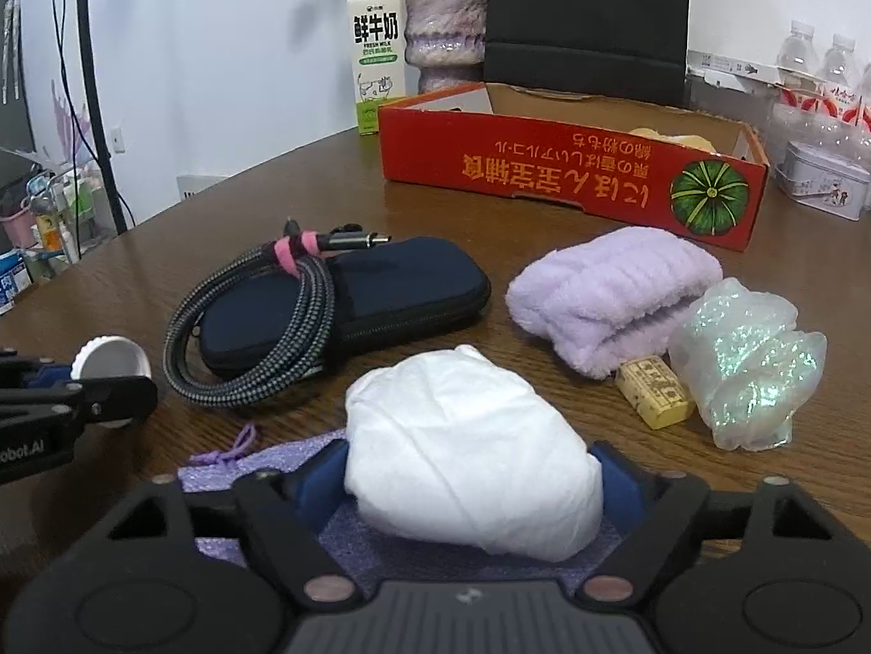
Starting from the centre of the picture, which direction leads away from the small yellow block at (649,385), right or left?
left

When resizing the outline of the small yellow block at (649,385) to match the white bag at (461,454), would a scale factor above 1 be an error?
no

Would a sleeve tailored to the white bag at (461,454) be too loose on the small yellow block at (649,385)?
yes

